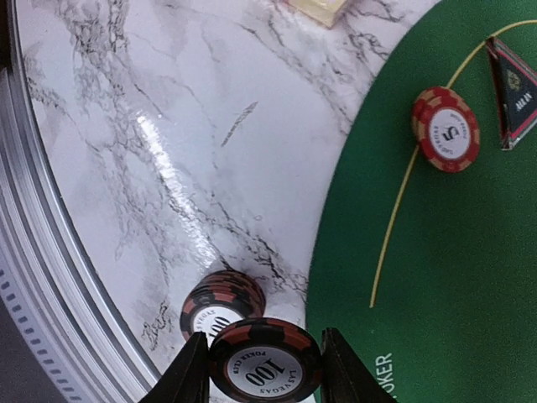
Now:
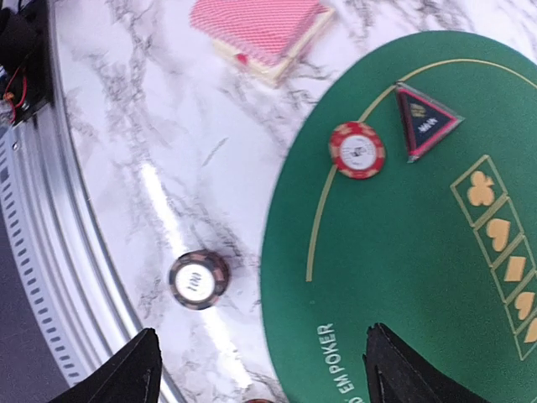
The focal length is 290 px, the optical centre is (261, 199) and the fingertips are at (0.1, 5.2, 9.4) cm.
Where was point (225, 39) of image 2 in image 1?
out of view
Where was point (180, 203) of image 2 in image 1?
[189, 202]
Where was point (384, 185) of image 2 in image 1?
[478, 182]
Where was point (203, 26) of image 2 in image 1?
out of view
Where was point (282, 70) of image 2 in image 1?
[342, 3]
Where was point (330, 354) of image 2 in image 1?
[385, 384]
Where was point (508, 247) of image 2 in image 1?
out of view
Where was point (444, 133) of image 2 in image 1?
out of view
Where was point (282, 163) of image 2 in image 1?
[341, 142]
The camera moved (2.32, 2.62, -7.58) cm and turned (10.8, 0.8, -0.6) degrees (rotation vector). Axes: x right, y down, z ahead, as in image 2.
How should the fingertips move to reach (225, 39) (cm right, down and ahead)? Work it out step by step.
Same point in image 1: out of view, so can't triangulate
Estimated depth ~ 20.3 cm
Right of the camera ~ -2.9 cm
Down from the camera ~ -12.5 cm
Offset = (right, down, depth) - fingertips = (-2.9, -12.5, 20.3) - (0.1, 5.2, 9.4) = (-3.0, -17.7, 10.9) cm
Would closing now pinch that exact spot? no
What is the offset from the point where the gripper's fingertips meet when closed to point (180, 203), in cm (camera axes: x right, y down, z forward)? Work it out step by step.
Same point in image 1: (189, 202)
Lens distortion: small
Corrected for the turn = (189, 202) rotated by (-10.8, -0.8, 0.6) degrees = (183, 257)
Parallax in y = 257 - 203 = 54 px
Pixels from centre = 257 - 199 = 58 px
Depth = (focal length * move down - pixels from centre * move ahead) / parallax = (290 * 2.62 - 58 * (-7.58)) / 54 = (759.8 - (-439.64)) / 54 = 1199.44 / 54 = 22.2 cm
Right of the camera ~ -6.4 cm
Down from the camera ~ 0.3 cm
Offset = (right, down, depth) - fingertips = (-6.4, 0.3, 22.2) - (0.1, 5.2, 9.4) = (-6.5, -4.9, 12.8) cm
Would closing now pinch that exact spot? no
